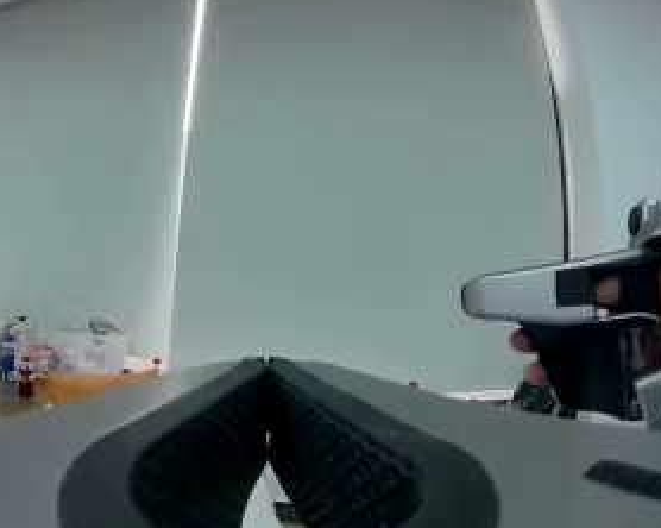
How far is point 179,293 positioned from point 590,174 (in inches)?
70.71

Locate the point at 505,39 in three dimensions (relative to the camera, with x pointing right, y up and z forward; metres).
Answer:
(0.868, 0.998, 1.441)

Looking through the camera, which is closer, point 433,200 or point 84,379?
point 84,379

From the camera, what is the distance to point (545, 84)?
1.46 metres

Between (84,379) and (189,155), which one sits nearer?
(84,379)

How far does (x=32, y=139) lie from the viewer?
1405 mm

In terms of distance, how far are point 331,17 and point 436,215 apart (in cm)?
100.6

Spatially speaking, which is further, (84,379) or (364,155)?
(364,155)

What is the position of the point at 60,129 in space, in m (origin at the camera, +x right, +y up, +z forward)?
(-1.358, 0.632, 1.411)

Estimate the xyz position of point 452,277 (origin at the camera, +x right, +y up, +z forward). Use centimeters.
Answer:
(49.5, -6.1, 148.9)

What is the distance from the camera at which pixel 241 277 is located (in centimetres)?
146.2

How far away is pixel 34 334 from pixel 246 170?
122.8 centimetres

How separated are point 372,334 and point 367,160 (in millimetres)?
701

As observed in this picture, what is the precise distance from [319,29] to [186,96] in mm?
698

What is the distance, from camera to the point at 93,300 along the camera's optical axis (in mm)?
1484

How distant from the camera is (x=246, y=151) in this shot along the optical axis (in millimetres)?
1433

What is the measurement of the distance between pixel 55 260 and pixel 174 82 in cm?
106.1

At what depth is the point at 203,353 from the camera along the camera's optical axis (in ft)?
4.84

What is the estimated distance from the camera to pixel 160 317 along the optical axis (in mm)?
1514

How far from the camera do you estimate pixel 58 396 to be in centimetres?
86.3

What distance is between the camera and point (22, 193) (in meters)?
1.42
